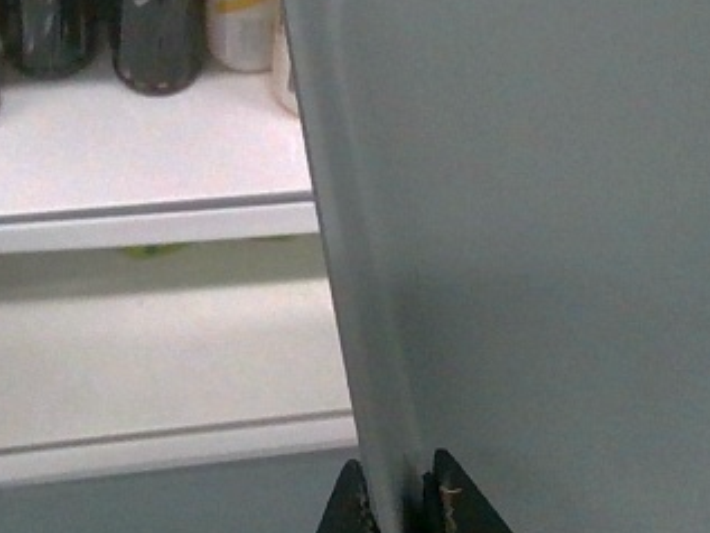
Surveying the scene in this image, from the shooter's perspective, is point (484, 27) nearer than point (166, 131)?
Yes

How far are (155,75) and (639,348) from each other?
0.56 metres

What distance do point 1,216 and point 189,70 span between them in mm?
168

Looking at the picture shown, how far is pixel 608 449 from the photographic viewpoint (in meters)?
0.11

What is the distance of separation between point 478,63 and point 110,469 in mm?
726

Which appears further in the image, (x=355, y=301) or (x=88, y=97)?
(x=88, y=97)

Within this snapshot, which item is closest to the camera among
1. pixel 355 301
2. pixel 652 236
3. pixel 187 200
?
pixel 355 301

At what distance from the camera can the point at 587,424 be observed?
0.11 meters

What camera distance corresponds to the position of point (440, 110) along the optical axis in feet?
0.43

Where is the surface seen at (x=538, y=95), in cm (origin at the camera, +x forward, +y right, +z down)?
(13.4, 2.7, -2.5)

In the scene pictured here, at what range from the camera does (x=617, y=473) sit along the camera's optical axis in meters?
0.11

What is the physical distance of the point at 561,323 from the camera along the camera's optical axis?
0.380 feet

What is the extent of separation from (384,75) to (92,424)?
0.71 meters

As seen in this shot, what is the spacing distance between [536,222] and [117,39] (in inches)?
21.32

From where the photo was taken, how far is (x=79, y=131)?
24.46 inches

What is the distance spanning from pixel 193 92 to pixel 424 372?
0.57 meters

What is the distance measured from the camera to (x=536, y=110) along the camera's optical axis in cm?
13.3

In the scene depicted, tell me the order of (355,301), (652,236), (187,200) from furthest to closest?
(187,200) > (652,236) > (355,301)

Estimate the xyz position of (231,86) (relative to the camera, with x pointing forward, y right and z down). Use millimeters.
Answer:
(657, -91, -132)

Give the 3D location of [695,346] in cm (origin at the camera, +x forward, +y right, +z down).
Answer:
(11.7, 4.3, 1.0)

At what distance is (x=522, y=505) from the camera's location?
0.10 metres

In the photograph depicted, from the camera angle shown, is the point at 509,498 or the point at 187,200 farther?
the point at 187,200

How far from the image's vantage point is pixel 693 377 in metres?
0.11
